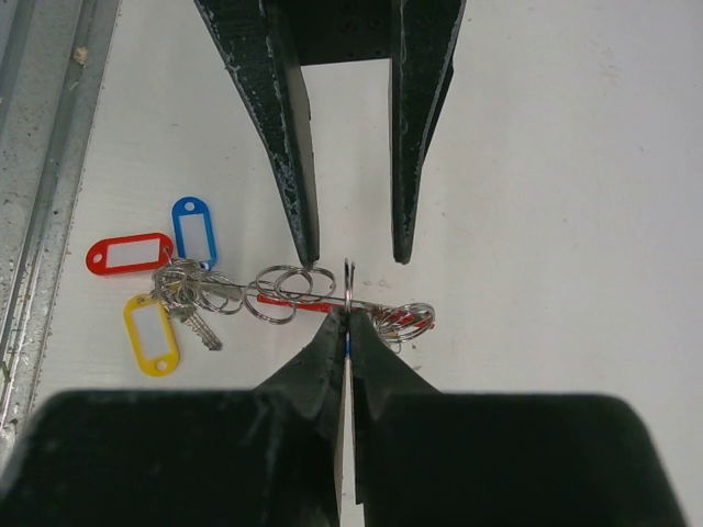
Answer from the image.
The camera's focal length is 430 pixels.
Sweeping a ruler's edge bottom-to-top across the picture, which object does it meet first, the red tag located at x=135, y=253 or the yellow tag located at x=155, y=346?
(a) the yellow tag (b) the red tag
-> (a) the yellow tag
With col = 1 - int(2 * x / width), which index would the yellow tag located at x=155, y=346 get, column 1 or column 0?
(a) column 1 (b) column 0
-> (a) column 1
